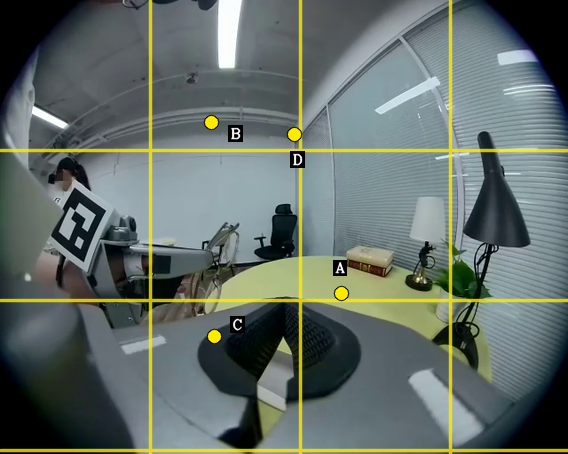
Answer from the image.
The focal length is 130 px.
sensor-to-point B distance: 6.8 ft.
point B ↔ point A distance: 10.9 ft.
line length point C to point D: 9.6 ft.
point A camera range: 1.5 ft.
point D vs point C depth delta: 7.3 ft.
